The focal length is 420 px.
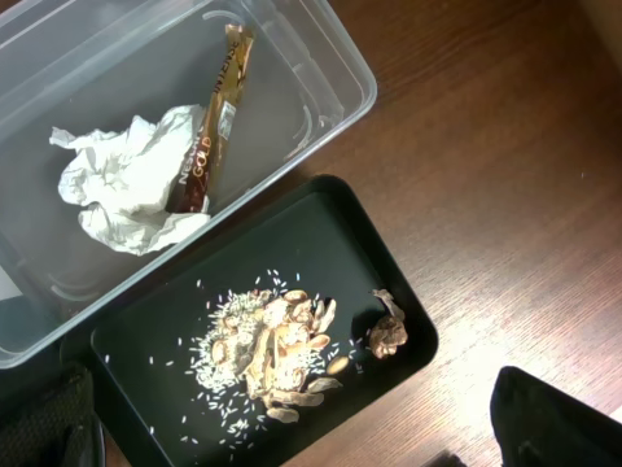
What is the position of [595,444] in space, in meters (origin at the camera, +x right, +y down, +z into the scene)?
(0.043, 0.032, 0.066)

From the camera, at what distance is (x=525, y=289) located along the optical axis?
1.404ft

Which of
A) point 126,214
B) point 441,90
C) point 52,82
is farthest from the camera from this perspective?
point 441,90

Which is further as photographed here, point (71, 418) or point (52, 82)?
point (52, 82)

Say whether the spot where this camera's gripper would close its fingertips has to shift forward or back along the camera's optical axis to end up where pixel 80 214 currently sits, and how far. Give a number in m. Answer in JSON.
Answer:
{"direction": "forward", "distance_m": 0.224}

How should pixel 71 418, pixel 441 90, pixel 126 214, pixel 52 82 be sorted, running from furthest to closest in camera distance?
1. pixel 441 90
2. pixel 52 82
3. pixel 126 214
4. pixel 71 418

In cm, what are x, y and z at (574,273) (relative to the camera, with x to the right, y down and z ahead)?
(26.6, 4.0, 43.7)

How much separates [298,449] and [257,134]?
0.933 ft

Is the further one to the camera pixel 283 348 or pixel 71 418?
pixel 283 348

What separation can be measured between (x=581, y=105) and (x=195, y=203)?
40.1 cm

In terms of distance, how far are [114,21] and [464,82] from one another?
32.7 centimetres

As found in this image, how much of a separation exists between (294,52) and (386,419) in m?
0.354

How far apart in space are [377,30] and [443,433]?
394 millimetres

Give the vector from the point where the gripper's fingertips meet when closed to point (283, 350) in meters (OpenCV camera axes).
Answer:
(-0.020, 0.070, 0.282)

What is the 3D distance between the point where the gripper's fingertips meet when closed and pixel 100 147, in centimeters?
27.8

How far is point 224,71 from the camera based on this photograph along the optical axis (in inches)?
13.82

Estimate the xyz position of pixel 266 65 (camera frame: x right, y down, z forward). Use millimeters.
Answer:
(-42, -155, 386)

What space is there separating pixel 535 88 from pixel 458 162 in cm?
11.5

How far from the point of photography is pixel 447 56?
41.9cm

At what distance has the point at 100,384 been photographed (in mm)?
353

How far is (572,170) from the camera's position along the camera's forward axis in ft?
1.442

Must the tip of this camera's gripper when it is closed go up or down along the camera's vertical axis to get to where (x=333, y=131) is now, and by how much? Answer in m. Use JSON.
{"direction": "up", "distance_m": 0.107}

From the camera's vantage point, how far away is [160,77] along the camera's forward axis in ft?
1.213

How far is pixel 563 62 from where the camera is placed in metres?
0.441

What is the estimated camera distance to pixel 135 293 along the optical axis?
363 mm

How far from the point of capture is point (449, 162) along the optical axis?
0.418 meters
